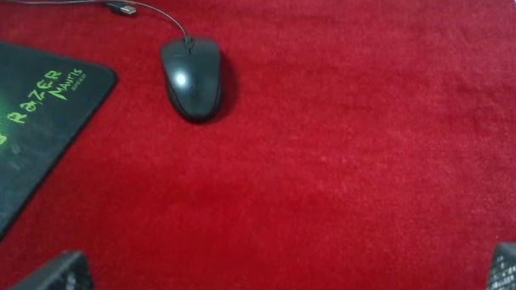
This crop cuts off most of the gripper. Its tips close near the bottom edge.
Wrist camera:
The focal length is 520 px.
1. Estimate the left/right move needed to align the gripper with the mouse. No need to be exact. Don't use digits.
Left by sixty-eight millimetres
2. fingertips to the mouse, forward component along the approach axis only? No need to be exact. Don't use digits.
Three hundred eighty-five millimetres
